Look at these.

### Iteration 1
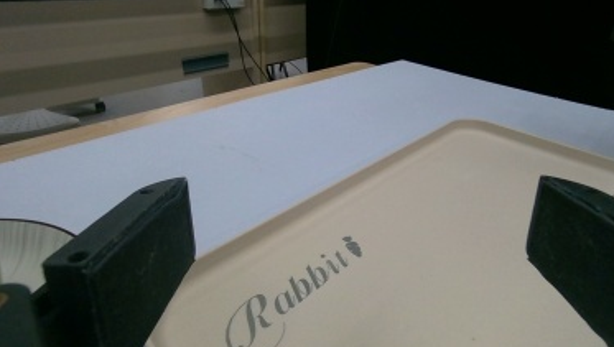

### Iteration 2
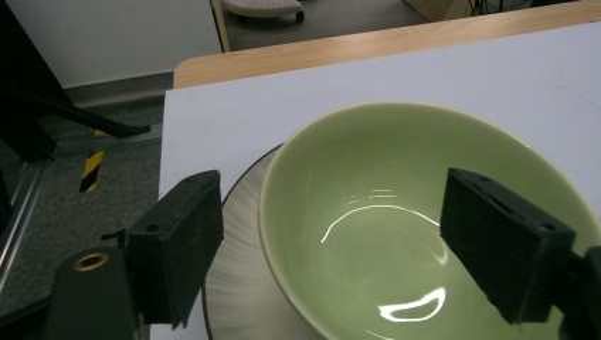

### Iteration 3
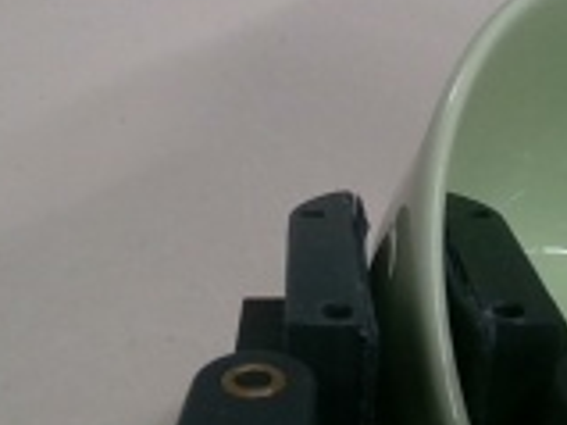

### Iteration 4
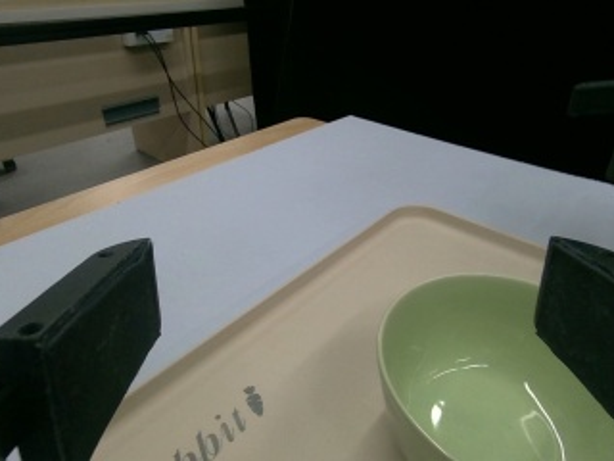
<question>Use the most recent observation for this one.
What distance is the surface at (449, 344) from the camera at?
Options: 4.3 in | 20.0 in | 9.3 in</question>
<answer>9.3 in</answer>
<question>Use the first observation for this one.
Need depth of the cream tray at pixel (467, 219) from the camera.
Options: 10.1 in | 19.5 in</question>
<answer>10.1 in</answer>
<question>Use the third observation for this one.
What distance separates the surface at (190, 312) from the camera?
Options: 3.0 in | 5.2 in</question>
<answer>5.2 in</answer>
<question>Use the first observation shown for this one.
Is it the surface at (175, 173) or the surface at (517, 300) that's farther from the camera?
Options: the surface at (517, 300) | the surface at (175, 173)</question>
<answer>the surface at (175, 173)</answer>
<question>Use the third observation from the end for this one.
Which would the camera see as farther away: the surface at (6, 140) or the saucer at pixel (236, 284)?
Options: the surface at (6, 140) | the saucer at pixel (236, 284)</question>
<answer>the surface at (6, 140)</answer>
